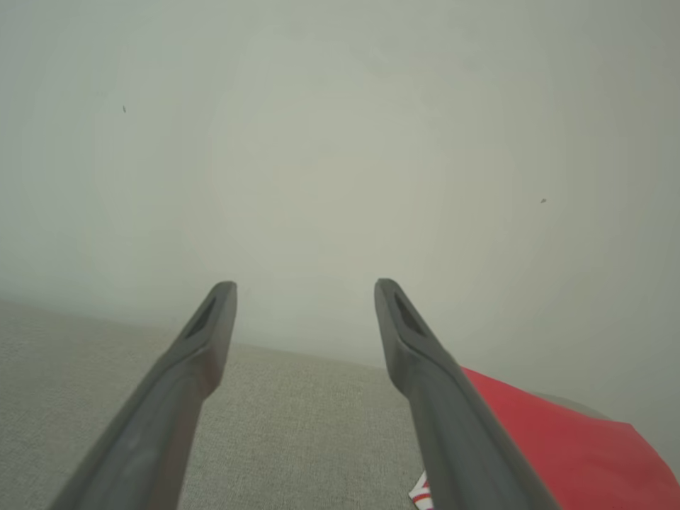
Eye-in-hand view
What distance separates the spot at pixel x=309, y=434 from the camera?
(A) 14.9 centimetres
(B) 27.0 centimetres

B

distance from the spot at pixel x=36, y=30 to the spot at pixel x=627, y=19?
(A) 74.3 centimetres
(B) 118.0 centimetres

A

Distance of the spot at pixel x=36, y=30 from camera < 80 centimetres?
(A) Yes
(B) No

A

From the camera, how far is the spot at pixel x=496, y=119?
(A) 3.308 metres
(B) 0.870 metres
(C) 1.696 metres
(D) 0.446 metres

D

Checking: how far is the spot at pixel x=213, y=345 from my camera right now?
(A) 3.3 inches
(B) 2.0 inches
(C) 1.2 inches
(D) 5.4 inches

A

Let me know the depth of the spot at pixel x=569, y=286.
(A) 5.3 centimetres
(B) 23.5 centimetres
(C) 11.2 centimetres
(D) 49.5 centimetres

D

